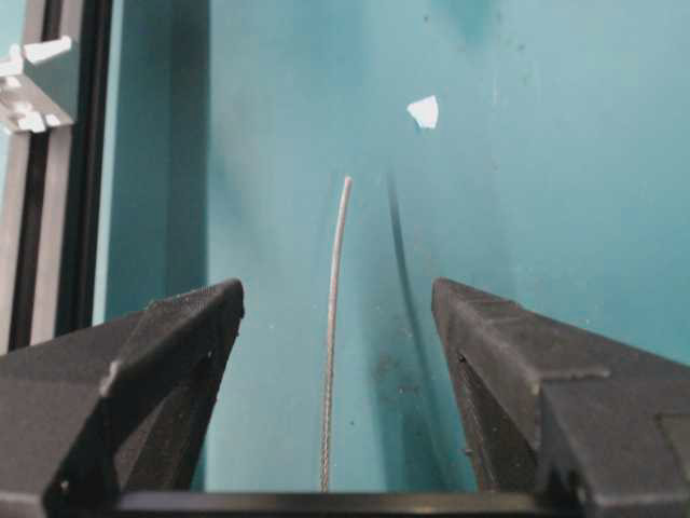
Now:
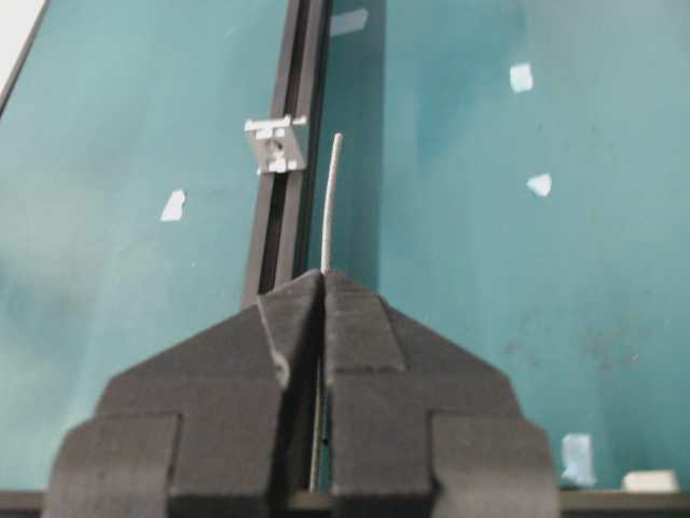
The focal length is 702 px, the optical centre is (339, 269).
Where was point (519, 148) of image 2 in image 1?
[396, 53]
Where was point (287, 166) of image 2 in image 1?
[45, 122]
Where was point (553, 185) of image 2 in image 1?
[442, 111]
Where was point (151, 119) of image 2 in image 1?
out of view
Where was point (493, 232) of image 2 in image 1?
[362, 190]
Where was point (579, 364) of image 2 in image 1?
hidden
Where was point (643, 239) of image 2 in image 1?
[564, 193]
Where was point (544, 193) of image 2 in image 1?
[431, 124]
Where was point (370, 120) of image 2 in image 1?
[187, 13]
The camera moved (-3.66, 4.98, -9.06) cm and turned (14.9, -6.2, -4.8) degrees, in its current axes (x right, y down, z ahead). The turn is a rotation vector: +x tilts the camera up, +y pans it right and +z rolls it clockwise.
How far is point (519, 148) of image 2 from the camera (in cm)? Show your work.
Same point in image 1: (396, 53)
Lens distortion: small
Corrected for the turn = (396, 53) rotated by (-14.9, 6.2, 4.8) degrees = (480, 249)
Disparity in y = 249 - 148 = 101 px
Pixels from centre = 249 - 269 = -20 px
Depth = (focal length · move down - pixels from centre · move ahead) / disparity = (702 · 4.98 - (-20) · (-9.06)) / 101 = (3495.96 - 181.2) / 101 = 3314.76 / 101 = 32.8 cm
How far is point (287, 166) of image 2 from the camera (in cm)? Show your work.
Same point in image 1: (45, 122)
Lens distortion: small
Corrected for the turn = (45, 122) rotated by (-14.9, 6.2, 4.8) degrees = (142, 289)
Disparity in x = 142 - 287 = -145 px
Pixels from centre = 142 - 339 = -197 px
Depth = (focal length · move right - pixels from centre · move ahead) / disparity = (702 · (-3.66) - (-197) · (-9.06)) / (-145) = (-2569.32 - 1784.82) / (-145) = -4354.14 / (-145) = 30.0 cm
